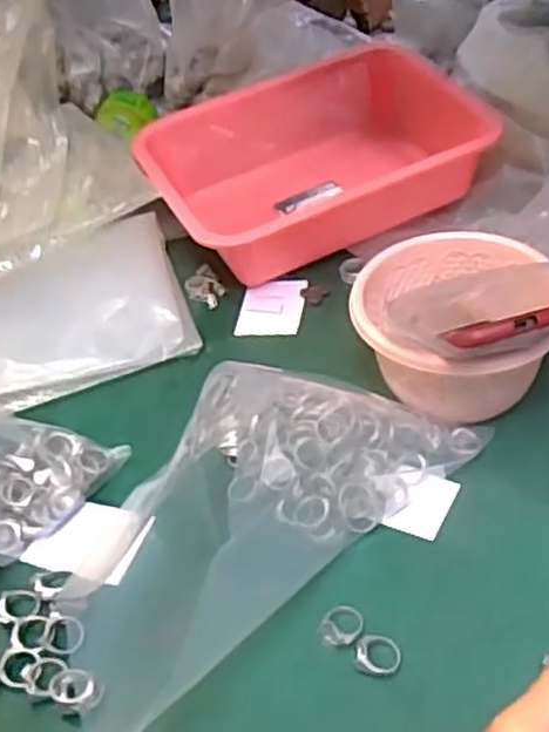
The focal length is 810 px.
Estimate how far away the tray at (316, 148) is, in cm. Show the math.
Endpoints: (176, 220), (474, 95)
True size ≈ 31.6 cm
Size in pixels = √((474 - 176)² + (220 - 95)²) = 323 px
Distance = focal length × true size / size in pixels = 810 × 31.6 / 323 = 79.2 cm
